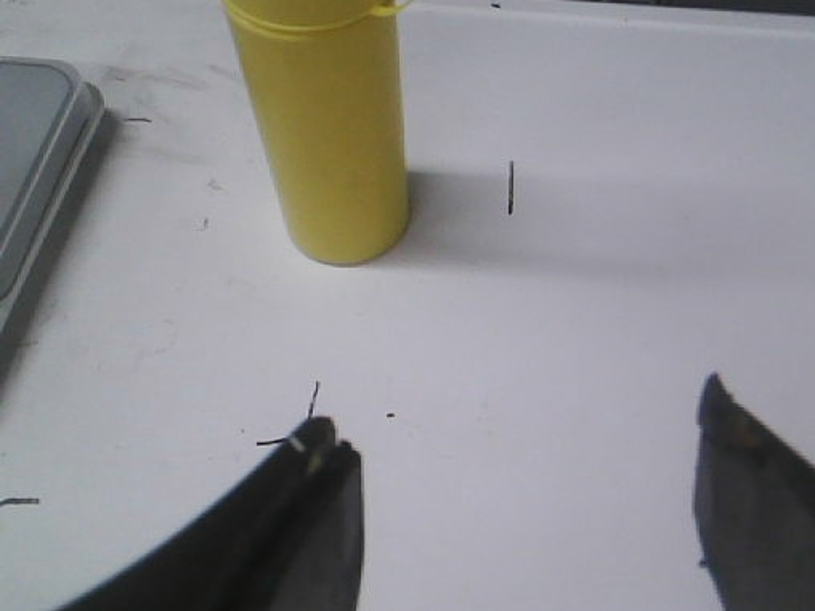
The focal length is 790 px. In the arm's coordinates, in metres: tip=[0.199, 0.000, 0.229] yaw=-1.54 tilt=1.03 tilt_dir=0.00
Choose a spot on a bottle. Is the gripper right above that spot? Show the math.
Bottle: at (316, 79)
Where the gripper would land: below the image
Error right in the image: about -0.069 m
Error up in the image: about 0.183 m
Image right, in the arm's axes = (cos(yaw), sin(yaw)) = (cos(-1.54), sin(-1.54)) = (0.031, -1.000)
Image up, in the arm's axes = (-sin(yaw), cos(yaw)) = (1.000, 0.031)
Move = error right * image right + error up * image up = -0.069 * (0.031, -1.000) + 0.183 * (1.000, 0.031) = (0.181, 0.075) m
Target = tip + move = (0.199, 0.000) + (0.181, 0.075) = (0.380, 0.075) m
Distance to move = sqrt(0.181^2 + 0.075^2) = 0.196 m
Lined up (within 0.02 m)? 0.196 >= 0.02, so no
